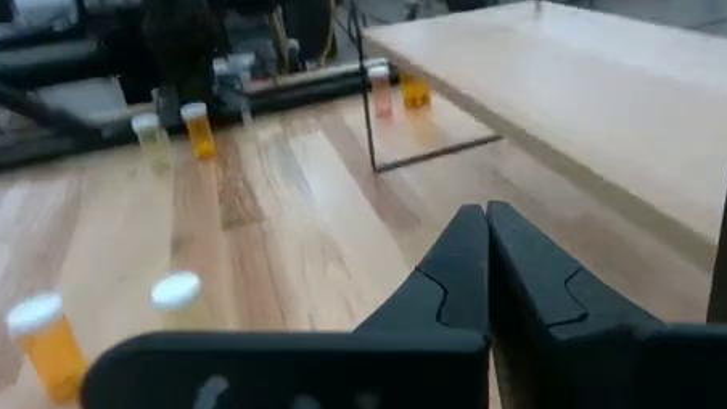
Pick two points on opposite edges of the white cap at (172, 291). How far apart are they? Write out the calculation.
True span: about 2.7 cm
Edges: (151, 291), (200, 291)
Span in pixels = 200 - 151 = 49 px
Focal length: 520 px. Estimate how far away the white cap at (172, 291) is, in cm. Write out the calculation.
Distance from the camera = focal length * true span / span in pixels = 520 * 2.7 / 49 = 28.7 cm
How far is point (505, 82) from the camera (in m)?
0.307
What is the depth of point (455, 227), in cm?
9.2
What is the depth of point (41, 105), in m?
0.631
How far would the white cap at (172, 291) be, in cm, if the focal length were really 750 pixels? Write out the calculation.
Distance from the camera = focal length * true span / span in pixels = 750 * 2.7 / 49 = 41.3 cm
